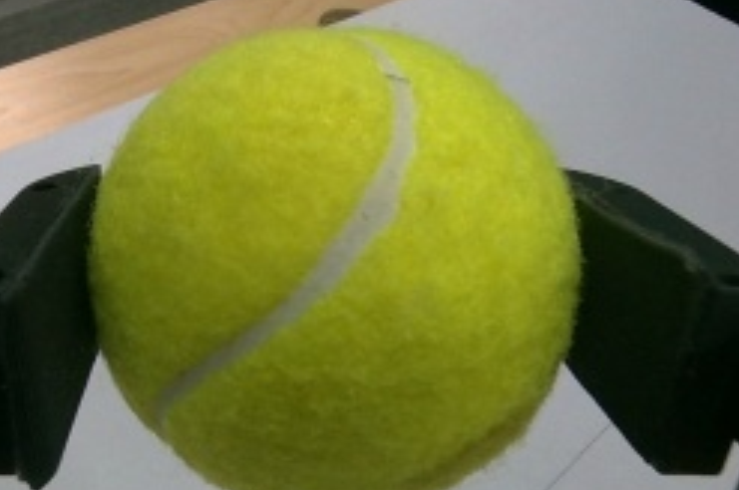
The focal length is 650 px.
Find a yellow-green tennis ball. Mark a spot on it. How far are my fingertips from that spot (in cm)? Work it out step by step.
Where the fingertips would meet: at (309, 241), depth ~ 10.8 cm
Yellow-green tennis ball: at (336, 255), depth ~ 7.3 cm
Forward = object depth - fingertip depth = 7.3 - 10.8 = -3.5 cm
Right of the fingertips ~ 0.1 cm
Down from the fingertips ~ 0.3 cm
Straight-line distance = sqrt(forward**2 + right**2 + down**2) = sqrt((-3.5)**2 + 0.1**2 + 0.3**2) = 3.5 cm
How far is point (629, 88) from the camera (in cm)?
44.9
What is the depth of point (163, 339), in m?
0.08
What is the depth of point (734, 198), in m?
0.39
